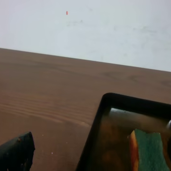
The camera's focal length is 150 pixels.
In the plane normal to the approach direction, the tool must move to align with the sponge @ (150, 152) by 78 mm right and 130 mm down.
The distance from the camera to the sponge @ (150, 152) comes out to 244 mm.
